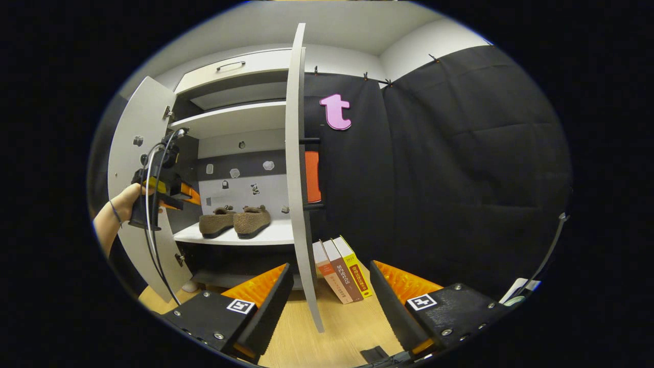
Query: the surface at column 442, row 194 further from lens than the surface at column 345, row 112
(yes/no)
Result: no
Query: Checking: how far is the surface at column 279, row 187 from my camera right now, in centimetres?
Result: About 71.0 centimetres.
Query: Please compute the straight-line distance between the surface at column 364, row 250 and the surface at column 345, row 112. In centimetres, please.
Result: The distance is about 99.8 centimetres.
Query: Estimate how far from the lens the surface at column 405, row 97 is. In centimetres, please.
Result: 87.7 centimetres or so.
Query: Checking: how far is the surface at column 378, row 104 from my camera right now, in centimetres?
Result: I'd say 96.5 centimetres.
